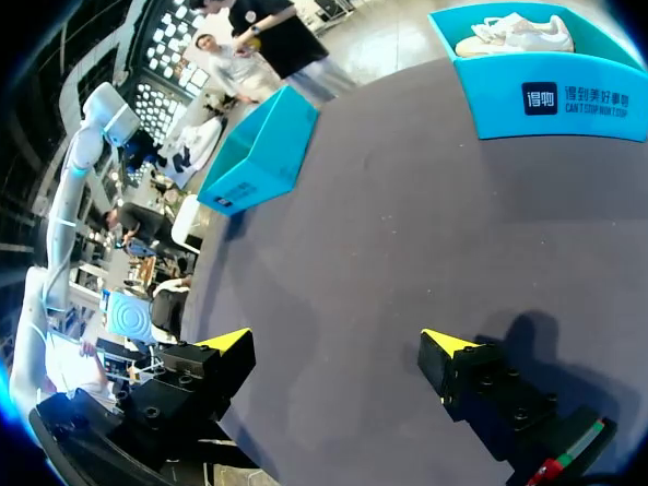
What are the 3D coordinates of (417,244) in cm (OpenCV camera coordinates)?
(12.4, 0.1, 28.5)

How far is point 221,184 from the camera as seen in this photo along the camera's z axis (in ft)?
1.813

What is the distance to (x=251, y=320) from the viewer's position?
0.464 meters

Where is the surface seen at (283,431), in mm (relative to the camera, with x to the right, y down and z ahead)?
(-79, 335, 302)

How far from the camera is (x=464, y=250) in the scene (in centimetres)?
23.9

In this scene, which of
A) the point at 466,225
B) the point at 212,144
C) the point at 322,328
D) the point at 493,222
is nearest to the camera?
the point at 493,222

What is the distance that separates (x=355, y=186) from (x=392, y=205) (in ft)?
0.313

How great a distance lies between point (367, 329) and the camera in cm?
28.7

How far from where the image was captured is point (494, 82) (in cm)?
26.5

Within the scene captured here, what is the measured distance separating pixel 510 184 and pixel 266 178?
18.74 inches

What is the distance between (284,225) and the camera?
0.503 metres

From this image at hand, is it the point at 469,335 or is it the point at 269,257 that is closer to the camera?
the point at 469,335

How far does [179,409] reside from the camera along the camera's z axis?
0.042 meters

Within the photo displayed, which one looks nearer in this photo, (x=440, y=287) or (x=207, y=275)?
(x=440, y=287)

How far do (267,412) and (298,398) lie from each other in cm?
10.3

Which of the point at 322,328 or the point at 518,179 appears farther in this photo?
the point at 322,328

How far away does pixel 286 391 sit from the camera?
1.094 ft

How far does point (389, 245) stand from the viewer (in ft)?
1.029

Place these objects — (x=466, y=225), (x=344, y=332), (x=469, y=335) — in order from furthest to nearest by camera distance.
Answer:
1. (x=344, y=332)
2. (x=466, y=225)
3. (x=469, y=335)

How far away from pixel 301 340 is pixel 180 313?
1.435m

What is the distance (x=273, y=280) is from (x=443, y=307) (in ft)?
1.085

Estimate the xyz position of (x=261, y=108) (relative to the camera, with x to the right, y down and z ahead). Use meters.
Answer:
(-0.204, -0.429, 0.625)

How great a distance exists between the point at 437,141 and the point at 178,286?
305.7cm
